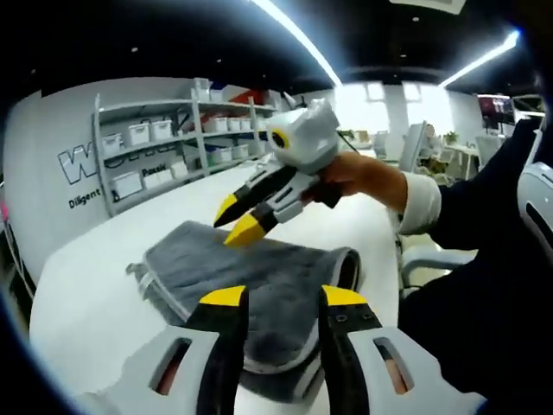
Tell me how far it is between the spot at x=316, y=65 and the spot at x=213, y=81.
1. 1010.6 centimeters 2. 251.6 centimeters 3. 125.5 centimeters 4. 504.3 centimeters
2
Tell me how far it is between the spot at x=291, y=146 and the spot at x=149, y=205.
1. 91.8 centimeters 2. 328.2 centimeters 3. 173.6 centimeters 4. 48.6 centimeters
1
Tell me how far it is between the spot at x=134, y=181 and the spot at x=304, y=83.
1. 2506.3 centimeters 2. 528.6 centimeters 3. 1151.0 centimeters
2
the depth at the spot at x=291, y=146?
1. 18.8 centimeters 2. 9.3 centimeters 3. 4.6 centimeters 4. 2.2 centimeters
1
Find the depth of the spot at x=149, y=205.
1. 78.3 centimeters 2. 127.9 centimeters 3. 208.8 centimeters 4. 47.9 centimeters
1
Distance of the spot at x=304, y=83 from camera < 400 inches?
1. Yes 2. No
1
